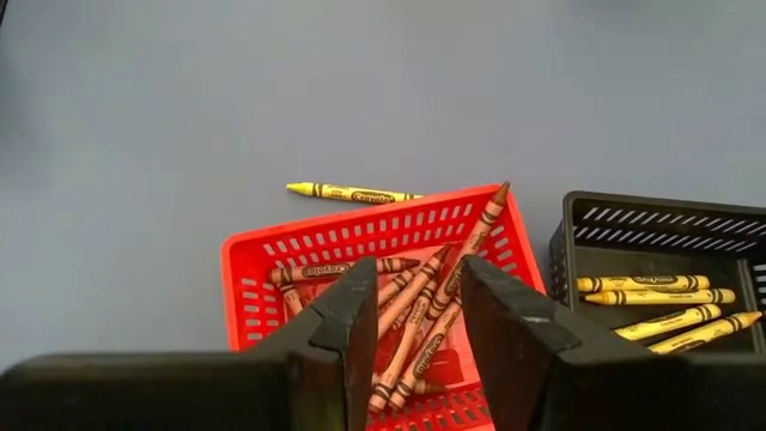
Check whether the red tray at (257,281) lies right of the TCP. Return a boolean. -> False
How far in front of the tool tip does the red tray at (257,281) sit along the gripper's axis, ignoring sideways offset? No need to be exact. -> 0.09 m.
